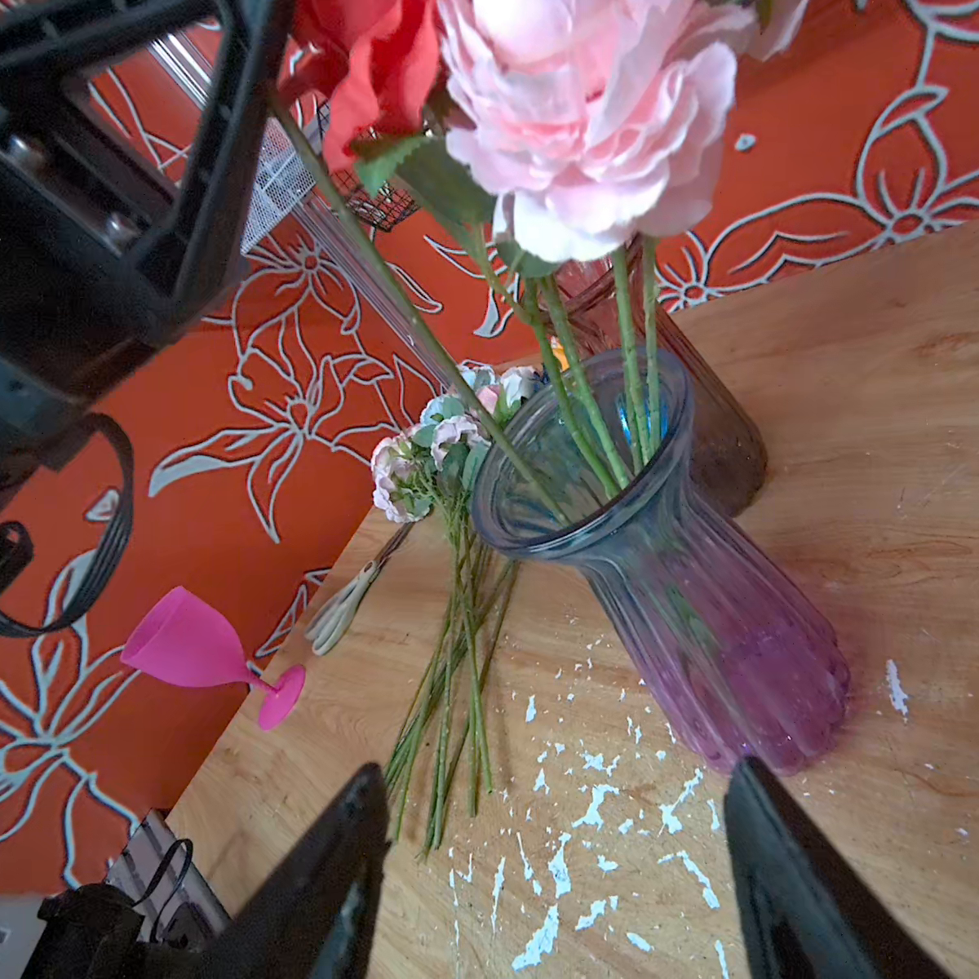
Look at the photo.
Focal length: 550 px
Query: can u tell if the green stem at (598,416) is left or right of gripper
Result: right
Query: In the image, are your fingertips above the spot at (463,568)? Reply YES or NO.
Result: NO
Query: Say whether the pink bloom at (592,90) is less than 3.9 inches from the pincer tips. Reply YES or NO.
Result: NO
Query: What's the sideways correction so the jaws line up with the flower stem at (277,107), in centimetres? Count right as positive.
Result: -7.0
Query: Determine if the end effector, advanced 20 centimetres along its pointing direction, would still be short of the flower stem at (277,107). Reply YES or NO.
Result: NO
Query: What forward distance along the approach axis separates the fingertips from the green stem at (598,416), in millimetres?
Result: 158
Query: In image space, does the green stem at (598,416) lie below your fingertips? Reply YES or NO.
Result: NO
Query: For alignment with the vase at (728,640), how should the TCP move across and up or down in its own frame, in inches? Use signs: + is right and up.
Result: (+3.0, -3.4)
